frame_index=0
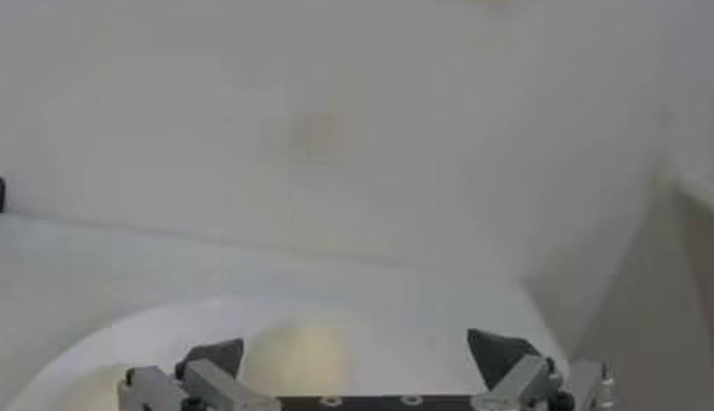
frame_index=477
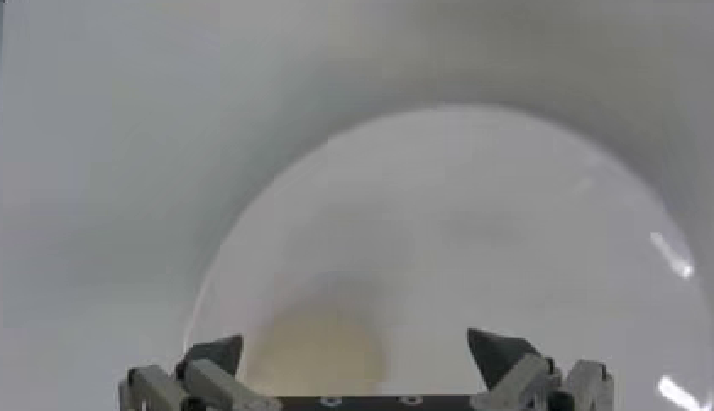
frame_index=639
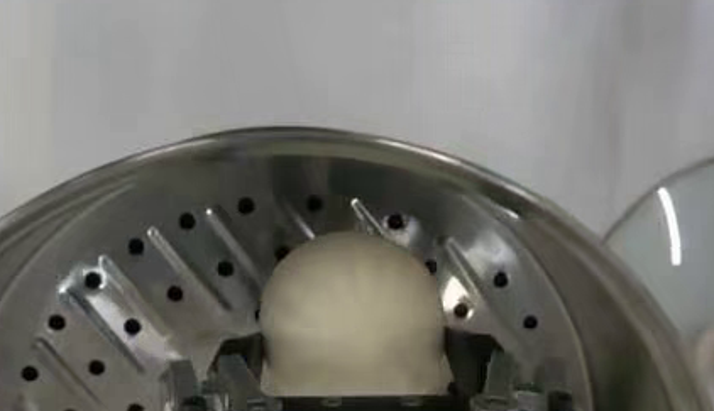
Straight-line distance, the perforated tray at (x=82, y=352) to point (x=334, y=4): 262 mm.
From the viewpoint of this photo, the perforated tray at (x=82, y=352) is 226 mm away.
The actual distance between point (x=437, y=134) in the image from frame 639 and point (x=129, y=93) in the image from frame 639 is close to 206 mm.
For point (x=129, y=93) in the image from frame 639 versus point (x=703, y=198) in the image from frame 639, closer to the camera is point (x=129, y=93) in the image from frame 639.
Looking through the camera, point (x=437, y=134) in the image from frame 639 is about 386 mm away.
